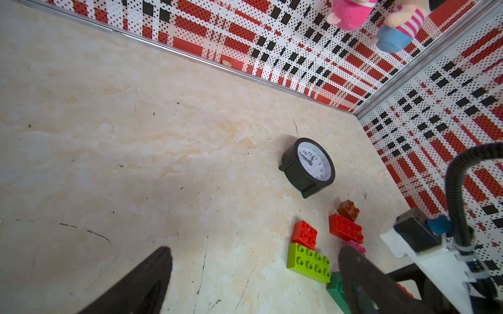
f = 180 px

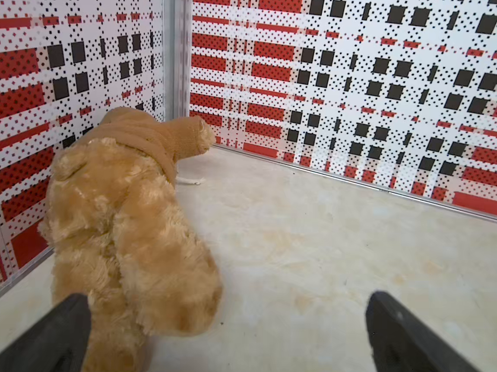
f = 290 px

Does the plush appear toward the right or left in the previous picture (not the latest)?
Right
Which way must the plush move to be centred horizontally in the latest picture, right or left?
Right
